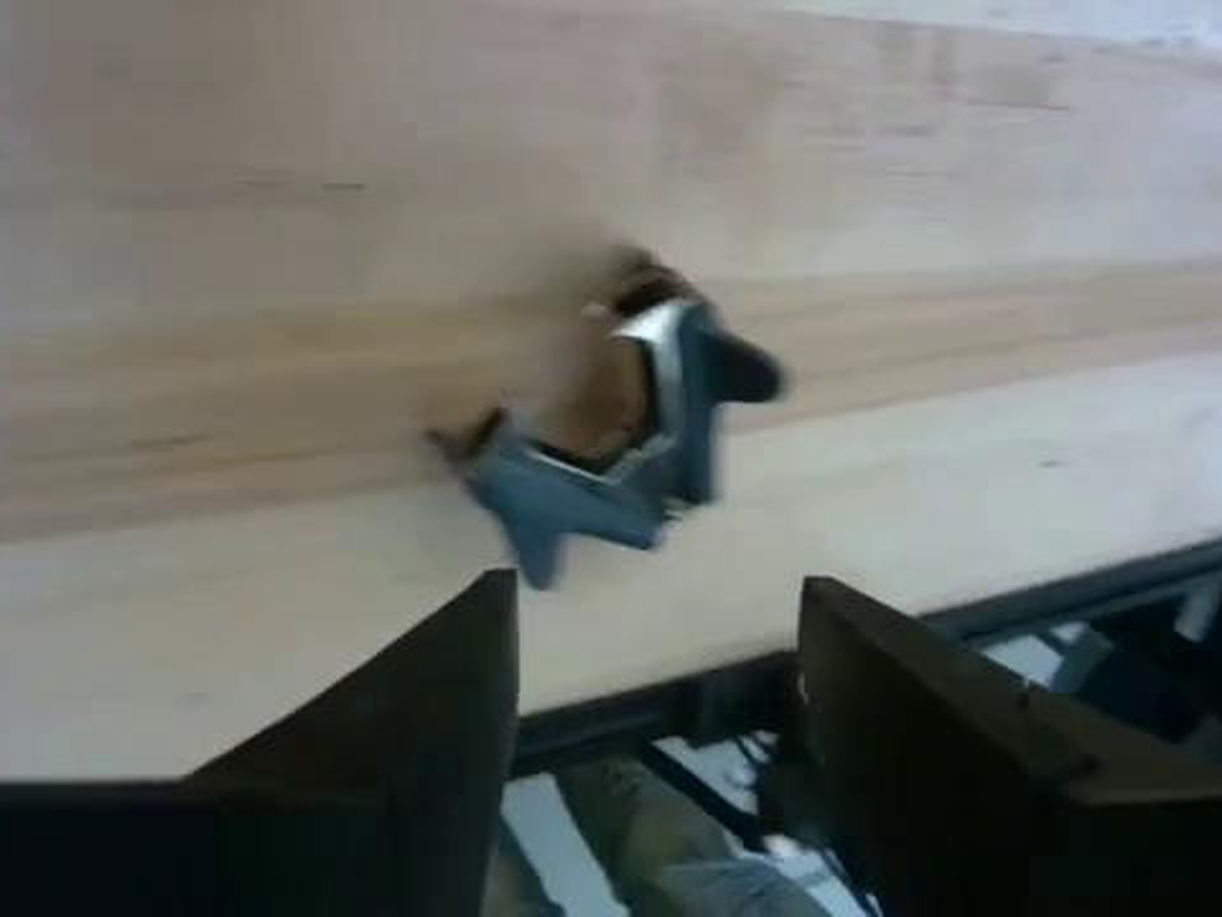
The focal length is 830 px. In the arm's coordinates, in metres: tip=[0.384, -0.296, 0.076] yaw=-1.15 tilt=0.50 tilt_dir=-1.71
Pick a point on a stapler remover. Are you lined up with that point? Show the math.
Stapler remover: at (686, 429)
Spot straight below the gripper: (539, 450)
Gap right in the image ≈ 0.028 m
Gap up in the image ≈ -0.001 m
Image right, in the arm's axes = (cos(yaw), sin(yaw)) = (cos(-1.15), sin(-1.15)) = (0.408, -0.913)
Image up, in the arm's axes = (-sin(yaw), cos(yaw)) = (0.913, 0.408)
Move = gap right * image right + gap up * image up = 0.028 * (0.408, -0.913) + (-0.001) * (0.913, 0.408) = (0.011, -0.026) m
Goal = tip + move = (0.384, -0.296) + (0.011, -0.026) = (0.395, -0.322) m
Distance to move = sqrt(0.011^2 + (-0.026)^2) = 0.028 m
Lined up (within 0.02 m)? 0.028 >= 0.02, so no
